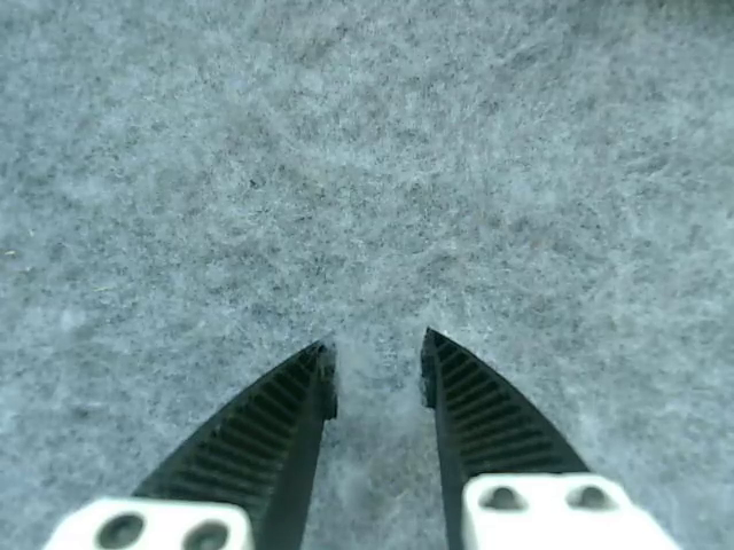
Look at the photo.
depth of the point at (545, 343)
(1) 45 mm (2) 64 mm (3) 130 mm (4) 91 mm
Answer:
3
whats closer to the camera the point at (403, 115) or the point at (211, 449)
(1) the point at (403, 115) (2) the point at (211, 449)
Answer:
2
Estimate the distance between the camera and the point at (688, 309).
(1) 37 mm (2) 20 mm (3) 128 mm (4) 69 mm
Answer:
3
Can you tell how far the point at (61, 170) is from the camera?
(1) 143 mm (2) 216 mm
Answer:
1
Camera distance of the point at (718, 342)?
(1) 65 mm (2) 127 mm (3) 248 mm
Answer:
2
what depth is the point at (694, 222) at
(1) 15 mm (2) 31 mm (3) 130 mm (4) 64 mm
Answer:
3
